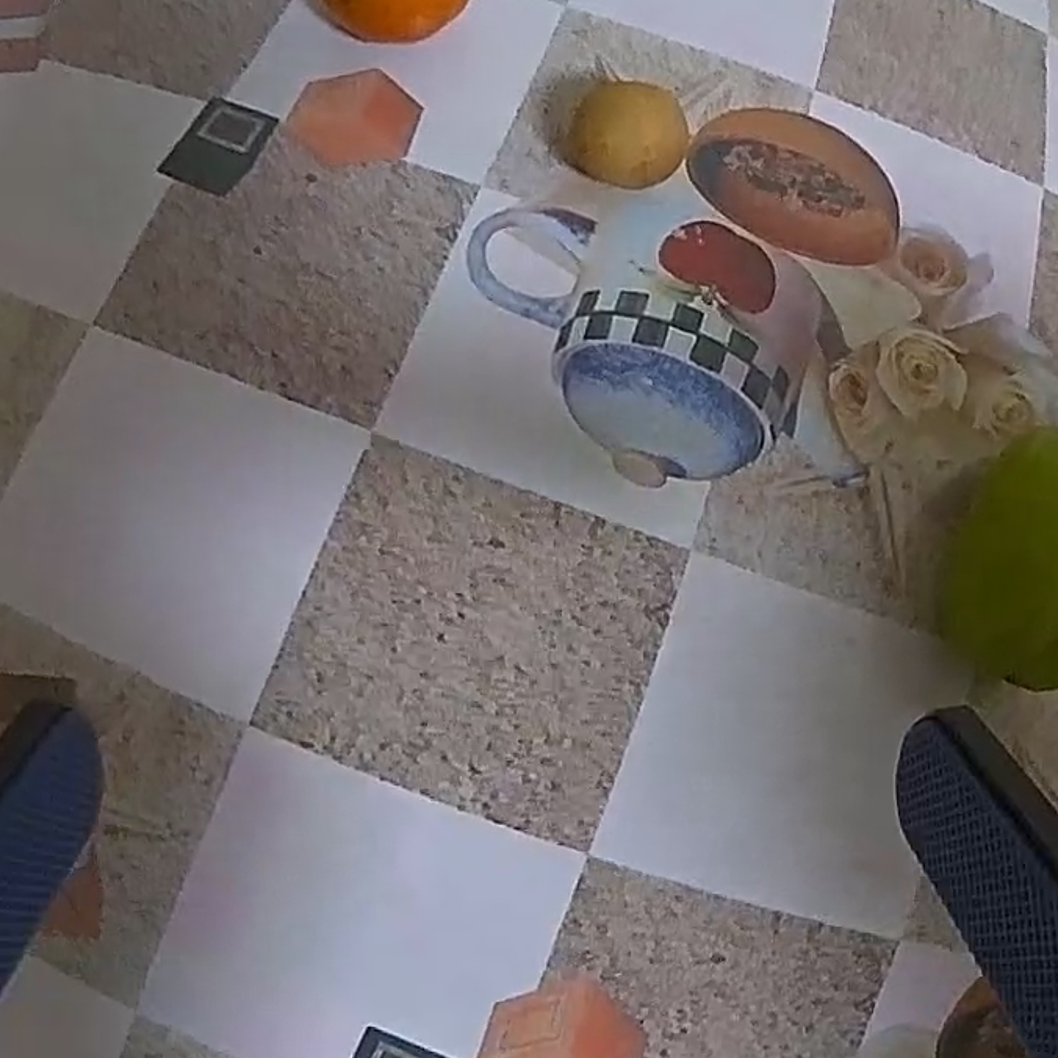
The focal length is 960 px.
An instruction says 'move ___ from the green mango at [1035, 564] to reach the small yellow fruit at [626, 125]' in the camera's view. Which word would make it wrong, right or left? right
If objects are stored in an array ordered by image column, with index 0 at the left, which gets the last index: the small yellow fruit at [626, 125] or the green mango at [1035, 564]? the green mango
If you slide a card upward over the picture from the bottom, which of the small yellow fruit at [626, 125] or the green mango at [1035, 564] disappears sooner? the green mango
